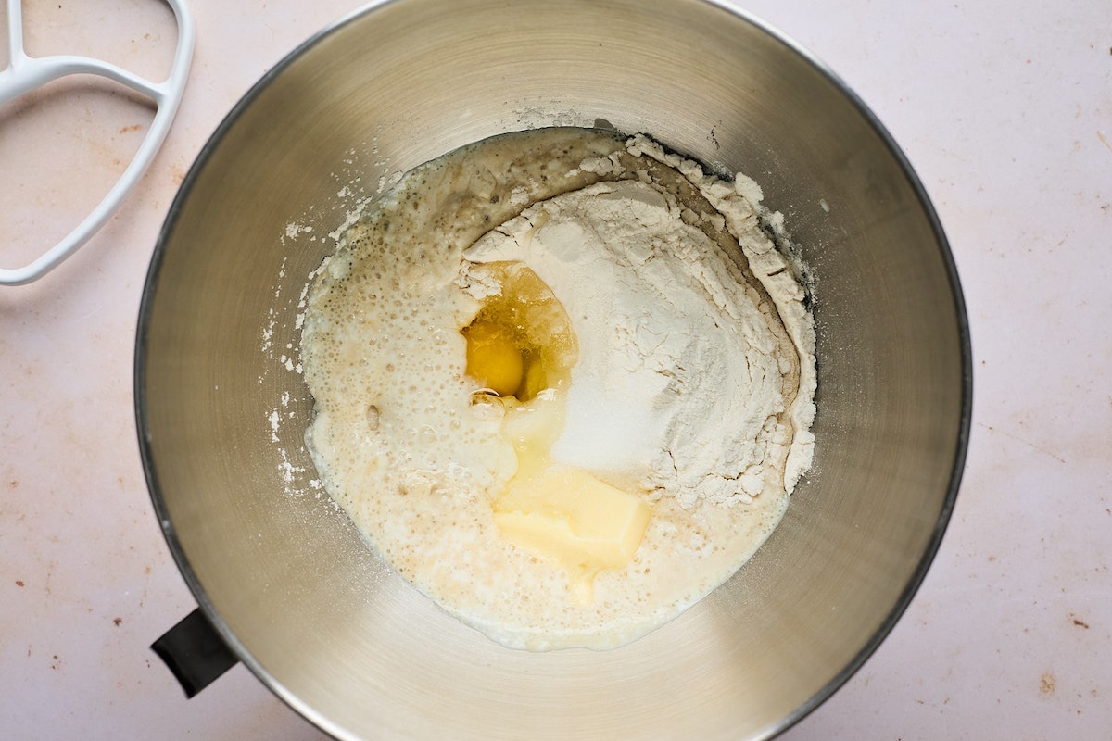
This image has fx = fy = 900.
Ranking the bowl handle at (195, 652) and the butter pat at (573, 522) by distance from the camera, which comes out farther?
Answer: The butter pat.
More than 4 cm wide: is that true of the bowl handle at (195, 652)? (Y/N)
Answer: N.
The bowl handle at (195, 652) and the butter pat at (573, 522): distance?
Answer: About 13.1 cm.
